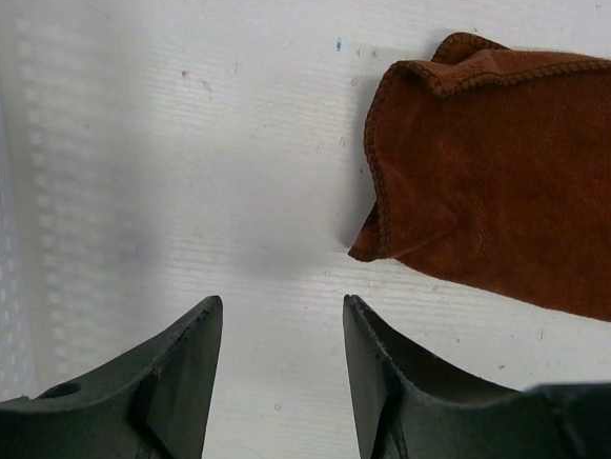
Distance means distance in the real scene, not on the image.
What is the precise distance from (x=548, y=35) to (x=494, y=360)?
18.0cm

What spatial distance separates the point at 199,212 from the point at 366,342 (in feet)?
0.459

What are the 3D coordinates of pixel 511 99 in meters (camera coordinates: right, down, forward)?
(0.103, -0.065, 0.203)

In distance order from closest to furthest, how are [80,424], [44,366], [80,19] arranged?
[80,424]
[80,19]
[44,366]

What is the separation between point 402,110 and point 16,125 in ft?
0.623

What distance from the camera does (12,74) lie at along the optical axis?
19.7cm

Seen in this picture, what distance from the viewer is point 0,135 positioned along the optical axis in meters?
0.200

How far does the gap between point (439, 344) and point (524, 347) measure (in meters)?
0.052

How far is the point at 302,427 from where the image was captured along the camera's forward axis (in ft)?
0.792

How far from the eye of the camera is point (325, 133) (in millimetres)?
210

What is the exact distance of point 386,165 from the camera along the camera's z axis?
20.1cm

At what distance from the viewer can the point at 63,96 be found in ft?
0.655

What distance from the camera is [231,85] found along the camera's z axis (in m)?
0.203

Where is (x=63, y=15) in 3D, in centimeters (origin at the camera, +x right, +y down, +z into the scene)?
(-11.5, -10.1, 19.3)

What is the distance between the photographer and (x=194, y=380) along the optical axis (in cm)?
10.3

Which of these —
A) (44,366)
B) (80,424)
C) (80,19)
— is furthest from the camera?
(44,366)

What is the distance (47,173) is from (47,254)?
4.2 cm

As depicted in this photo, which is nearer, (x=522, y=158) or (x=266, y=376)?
(x=522, y=158)

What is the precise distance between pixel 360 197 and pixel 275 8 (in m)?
0.101

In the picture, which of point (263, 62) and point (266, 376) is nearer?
point (263, 62)

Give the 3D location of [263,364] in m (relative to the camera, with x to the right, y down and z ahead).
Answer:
(-0.024, 0.077, 0.232)

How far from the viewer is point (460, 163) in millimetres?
208

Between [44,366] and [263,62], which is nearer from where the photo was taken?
[263,62]
